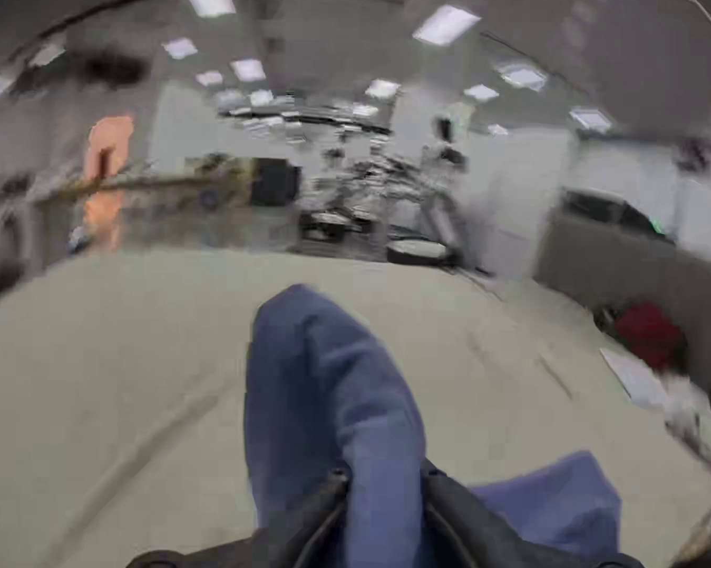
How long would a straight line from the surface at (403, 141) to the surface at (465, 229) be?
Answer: 2.900 m
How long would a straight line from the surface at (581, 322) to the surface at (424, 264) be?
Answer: 1.876 m
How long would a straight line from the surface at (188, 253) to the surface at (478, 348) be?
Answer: 0.976 m
